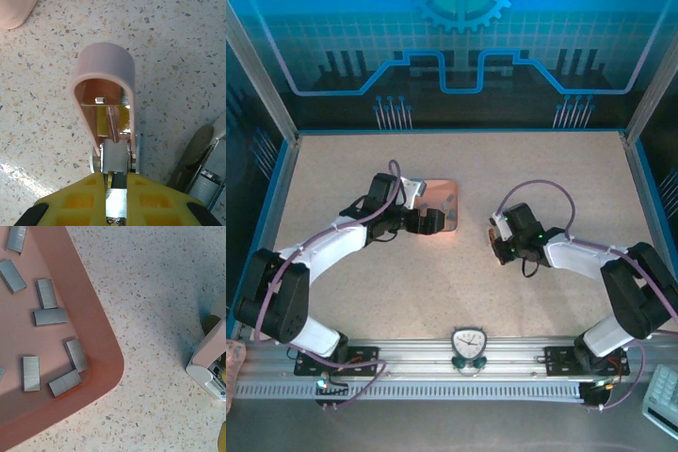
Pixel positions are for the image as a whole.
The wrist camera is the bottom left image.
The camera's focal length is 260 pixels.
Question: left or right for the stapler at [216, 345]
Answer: right

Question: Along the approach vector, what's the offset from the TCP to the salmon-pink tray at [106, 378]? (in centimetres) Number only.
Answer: 9.2

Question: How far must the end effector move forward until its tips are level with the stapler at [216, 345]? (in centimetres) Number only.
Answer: 13.3

